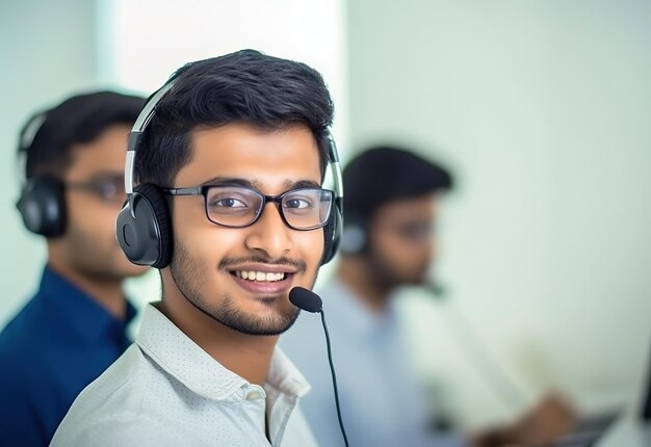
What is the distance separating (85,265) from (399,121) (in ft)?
6.55

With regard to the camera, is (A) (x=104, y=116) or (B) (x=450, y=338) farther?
(B) (x=450, y=338)

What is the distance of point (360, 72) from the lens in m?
3.10

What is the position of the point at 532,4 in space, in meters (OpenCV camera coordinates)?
(0.79, -0.83, 3.00)

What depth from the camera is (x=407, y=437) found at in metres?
2.21

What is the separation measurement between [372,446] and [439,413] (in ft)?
2.98

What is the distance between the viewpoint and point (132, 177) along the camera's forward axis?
90cm

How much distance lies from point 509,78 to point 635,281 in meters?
0.89

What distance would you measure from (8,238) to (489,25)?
6.23ft

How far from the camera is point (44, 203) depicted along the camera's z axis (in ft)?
4.21

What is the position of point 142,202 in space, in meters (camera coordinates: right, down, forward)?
(-0.21, -0.02, 0.90)

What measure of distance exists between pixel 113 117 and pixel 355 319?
39.3 inches

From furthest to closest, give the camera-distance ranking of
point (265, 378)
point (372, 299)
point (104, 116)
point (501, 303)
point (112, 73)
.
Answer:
point (501, 303)
point (112, 73)
point (372, 299)
point (104, 116)
point (265, 378)

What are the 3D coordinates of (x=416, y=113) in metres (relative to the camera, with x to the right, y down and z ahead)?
(0.36, -0.43, 3.10)

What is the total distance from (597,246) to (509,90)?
674 millimetres

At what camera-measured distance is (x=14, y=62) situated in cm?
257

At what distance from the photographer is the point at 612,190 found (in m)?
2.91

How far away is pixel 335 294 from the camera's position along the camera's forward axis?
2061 millimetres

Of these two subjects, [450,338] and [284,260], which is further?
[450,338]

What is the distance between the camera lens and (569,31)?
9.63 ft

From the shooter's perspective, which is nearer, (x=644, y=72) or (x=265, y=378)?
(x=265, y=378)

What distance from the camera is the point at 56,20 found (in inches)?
102

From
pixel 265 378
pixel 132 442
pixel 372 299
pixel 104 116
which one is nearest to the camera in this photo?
pixel 132 442
